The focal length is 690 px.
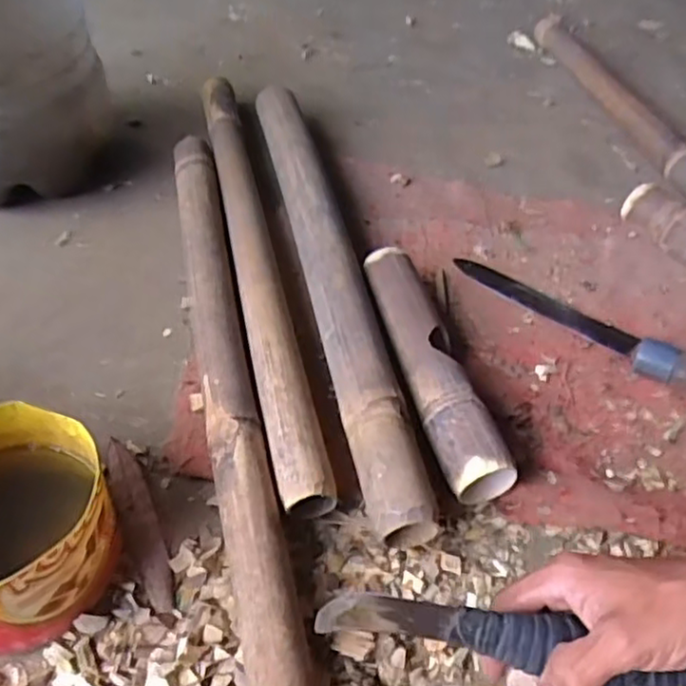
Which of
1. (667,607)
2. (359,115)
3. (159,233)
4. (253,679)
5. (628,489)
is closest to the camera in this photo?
(667,607)

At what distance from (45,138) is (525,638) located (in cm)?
68.5

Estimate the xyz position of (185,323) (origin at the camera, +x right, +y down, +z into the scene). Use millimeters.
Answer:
(-157, -19, 685)

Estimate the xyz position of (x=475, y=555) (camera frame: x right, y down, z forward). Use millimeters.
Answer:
(108, 173, 559)

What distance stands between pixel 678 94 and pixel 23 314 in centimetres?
95.6

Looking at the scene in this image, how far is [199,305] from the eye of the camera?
650 mm

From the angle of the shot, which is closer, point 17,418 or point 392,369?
point 17,418

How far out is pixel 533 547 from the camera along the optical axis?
569 millimetres

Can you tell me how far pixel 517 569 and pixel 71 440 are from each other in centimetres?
36.8

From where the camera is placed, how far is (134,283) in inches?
28.50

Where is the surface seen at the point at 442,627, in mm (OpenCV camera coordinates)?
(52, 148, 356)

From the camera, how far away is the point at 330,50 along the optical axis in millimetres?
1135

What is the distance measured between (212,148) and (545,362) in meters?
0.47

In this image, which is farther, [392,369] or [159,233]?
[159,233]

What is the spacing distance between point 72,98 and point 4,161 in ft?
0.33

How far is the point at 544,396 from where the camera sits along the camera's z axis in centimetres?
65.1

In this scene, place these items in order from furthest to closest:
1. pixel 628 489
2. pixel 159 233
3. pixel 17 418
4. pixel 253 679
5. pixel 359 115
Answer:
pixel 359 115 > pixel 159 233 > pixel 628 489 > pixel 17 418 > pixel 253 679

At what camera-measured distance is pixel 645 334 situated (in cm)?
69.8

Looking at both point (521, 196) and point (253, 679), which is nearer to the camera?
point (253, 679)

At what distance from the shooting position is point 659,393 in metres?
0.66

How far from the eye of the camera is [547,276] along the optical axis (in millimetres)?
755

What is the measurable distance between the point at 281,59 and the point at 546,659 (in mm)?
983

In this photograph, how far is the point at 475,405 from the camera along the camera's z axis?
571 mm
